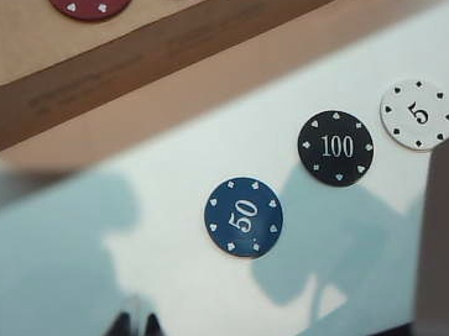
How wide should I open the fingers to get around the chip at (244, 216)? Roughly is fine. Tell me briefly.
Looks like 4 centimeters.
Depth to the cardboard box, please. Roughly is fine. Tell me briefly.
Roughly 22 centimeters.
